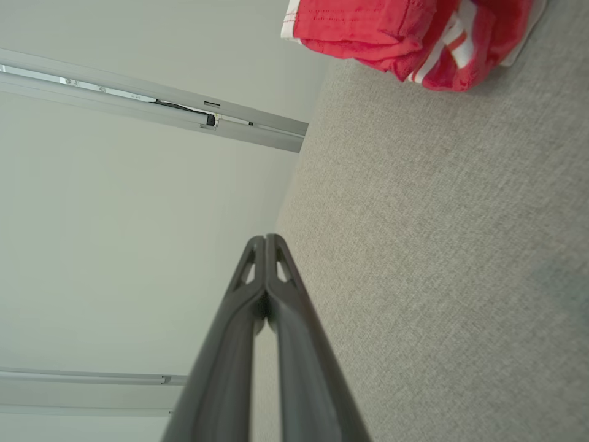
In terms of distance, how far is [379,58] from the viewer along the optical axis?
165mm

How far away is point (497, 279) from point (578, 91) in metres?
0.085

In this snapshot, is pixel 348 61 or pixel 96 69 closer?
pixel 348 61

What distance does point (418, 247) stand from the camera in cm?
19.3

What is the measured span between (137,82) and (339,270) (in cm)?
57.3

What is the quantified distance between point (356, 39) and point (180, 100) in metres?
0.549

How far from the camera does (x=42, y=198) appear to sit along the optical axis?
62.5 cm

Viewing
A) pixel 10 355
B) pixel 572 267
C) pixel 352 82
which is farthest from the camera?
pixel 10 355

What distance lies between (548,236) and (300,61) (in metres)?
0.622

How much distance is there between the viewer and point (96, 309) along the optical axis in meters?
0.830

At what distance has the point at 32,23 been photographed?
18.78 inches

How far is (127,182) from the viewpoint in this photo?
0.668 meters

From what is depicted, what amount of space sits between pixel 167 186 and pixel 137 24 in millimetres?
338

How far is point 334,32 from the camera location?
0.195 metres

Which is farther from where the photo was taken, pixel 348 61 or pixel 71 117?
pixel 71 117

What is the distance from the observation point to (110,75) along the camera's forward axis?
0.548m

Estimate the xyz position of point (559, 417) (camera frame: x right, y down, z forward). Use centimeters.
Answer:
(10.0, 7.4, 12.1)

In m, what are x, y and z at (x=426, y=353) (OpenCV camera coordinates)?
(0.072, 0.074, 0.176)

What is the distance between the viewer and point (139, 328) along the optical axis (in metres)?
0.919

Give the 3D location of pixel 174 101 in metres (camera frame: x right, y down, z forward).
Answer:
(-0.256, -0.256, 0.615)

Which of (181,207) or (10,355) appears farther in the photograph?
(10,355)

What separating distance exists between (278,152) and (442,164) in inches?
22.57

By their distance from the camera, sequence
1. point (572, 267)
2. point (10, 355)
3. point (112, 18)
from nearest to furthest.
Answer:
point (572, 267) → point (112, 18) → point (10, 355)
